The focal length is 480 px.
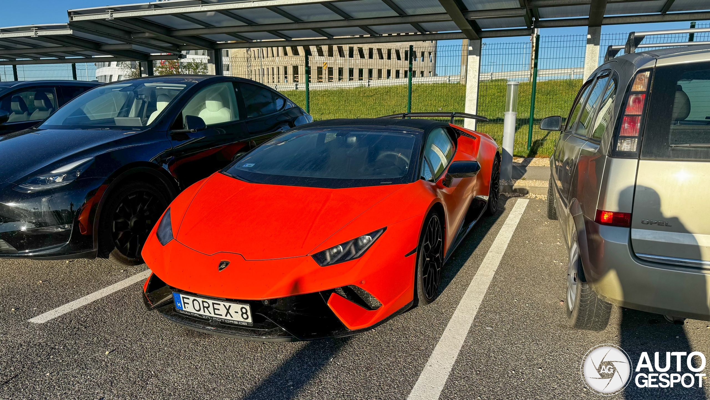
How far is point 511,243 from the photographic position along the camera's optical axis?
4.76 metres

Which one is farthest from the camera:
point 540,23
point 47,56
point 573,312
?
point 47,56

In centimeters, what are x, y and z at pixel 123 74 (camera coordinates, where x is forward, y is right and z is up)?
(5194, -2501, 1354)

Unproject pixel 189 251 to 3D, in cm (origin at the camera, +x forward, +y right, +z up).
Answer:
(278, -96, -30)

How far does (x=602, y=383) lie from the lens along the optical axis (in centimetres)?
248

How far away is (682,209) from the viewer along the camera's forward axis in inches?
91.0

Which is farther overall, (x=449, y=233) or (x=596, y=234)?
(x=449, y=233)

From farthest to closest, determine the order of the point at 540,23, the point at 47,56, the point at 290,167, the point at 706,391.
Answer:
the point at 47,56, the point at 540,23, the point at 290,167, the point at 706,391

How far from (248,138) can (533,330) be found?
3546mm

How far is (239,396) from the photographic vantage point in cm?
238

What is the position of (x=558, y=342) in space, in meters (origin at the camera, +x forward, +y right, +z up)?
(2.88, 1.22, -0.85)

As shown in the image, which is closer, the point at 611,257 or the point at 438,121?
the point at 611,257

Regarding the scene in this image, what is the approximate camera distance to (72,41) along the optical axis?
12.2 m

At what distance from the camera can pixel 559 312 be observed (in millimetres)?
3264

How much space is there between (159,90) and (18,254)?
7.13ft

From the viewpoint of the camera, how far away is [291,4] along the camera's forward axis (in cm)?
847

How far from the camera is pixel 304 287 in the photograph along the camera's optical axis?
8.20ft

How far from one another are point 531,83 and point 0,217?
965 centimetres

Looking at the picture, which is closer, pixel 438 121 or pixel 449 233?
pixel 449 233

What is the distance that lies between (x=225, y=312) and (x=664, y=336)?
260cm

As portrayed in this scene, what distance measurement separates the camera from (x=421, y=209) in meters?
3.11

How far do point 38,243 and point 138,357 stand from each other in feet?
4.74

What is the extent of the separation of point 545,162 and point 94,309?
8381mm
